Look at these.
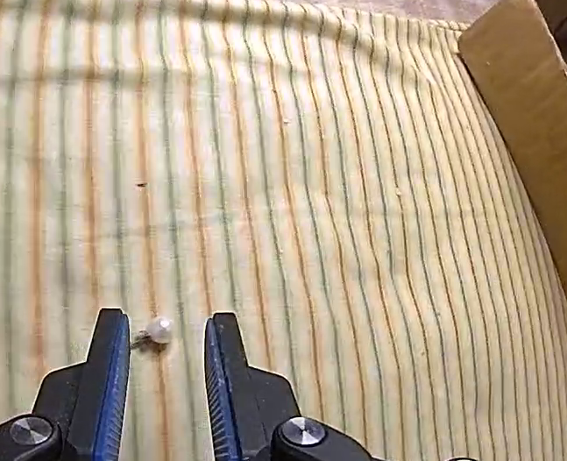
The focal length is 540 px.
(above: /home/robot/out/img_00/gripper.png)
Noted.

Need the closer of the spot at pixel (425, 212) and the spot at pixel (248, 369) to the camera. the spot at pixel (248, 369)
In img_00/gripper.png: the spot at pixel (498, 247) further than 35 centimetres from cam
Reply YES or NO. NO
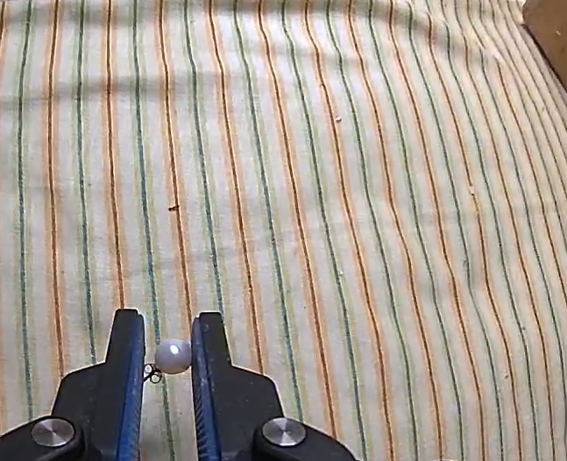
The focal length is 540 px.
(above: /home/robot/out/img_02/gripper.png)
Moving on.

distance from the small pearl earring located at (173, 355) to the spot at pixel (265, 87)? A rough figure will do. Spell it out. ten centimetres
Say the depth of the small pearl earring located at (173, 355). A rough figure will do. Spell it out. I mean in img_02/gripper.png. twelve centimetres
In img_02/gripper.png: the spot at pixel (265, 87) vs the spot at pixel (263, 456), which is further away the spot at pixel (265, 87)
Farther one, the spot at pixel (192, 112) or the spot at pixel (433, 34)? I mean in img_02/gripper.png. the spot at pixel (433, 34)
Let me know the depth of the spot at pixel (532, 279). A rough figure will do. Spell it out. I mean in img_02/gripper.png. twenty centimetres
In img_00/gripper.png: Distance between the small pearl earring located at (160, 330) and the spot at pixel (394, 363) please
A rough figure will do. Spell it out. ten centimetres
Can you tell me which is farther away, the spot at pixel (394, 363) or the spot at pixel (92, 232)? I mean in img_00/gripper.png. the spot at pixel (394, 363)
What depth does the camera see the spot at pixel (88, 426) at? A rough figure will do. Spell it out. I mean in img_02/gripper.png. eight centimetres
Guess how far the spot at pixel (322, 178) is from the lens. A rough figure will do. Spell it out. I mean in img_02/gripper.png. eighteen centimetres
